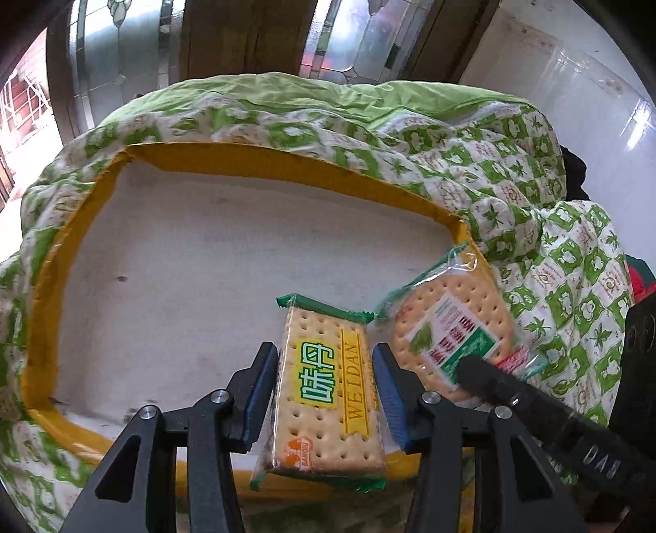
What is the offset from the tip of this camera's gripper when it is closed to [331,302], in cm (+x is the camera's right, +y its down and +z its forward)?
(0.5, -2.2, 3.2)

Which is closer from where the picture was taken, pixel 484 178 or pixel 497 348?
pixel 497 348

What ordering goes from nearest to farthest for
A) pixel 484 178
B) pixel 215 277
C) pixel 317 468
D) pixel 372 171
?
pixel 317 468
pixel 215 277
pixel 372 171
pixel 484 178

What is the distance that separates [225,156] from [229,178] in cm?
1.9

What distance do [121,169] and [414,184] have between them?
0.246 meters

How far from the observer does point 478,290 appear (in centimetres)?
12.7

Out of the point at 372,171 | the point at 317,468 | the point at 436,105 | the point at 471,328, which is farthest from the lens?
the point at 436,105

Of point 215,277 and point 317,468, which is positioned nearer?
point 317,468

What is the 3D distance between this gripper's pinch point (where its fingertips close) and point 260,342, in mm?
37

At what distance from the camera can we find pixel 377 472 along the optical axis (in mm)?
74

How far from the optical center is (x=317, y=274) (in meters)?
0.167

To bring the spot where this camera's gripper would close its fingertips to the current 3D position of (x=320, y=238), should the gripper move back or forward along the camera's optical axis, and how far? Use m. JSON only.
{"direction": "forward", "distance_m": 0.047}

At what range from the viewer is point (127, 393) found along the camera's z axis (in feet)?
0.321

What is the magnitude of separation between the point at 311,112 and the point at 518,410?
0.341 meters

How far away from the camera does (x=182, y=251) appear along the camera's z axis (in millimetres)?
145

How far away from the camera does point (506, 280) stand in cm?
21.7

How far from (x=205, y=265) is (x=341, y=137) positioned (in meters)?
0.162

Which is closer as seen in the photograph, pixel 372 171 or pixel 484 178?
pixel 372 171

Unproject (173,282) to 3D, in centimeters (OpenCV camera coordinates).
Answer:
(-9.4, 0.0, 13.6)

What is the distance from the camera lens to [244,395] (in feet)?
0.258

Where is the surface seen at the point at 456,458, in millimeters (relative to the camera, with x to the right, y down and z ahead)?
(35, 47, 48)

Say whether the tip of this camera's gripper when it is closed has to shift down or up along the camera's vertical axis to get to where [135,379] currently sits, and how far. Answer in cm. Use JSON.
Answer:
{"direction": "down", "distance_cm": 1.9}

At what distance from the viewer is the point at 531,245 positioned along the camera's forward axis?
214mm

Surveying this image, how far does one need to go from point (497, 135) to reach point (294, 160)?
335 millimetres

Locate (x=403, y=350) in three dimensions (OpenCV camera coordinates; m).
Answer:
(0.046, 0.040, 0.139)

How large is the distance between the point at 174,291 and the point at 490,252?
284 mm

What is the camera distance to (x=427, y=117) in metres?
0.297
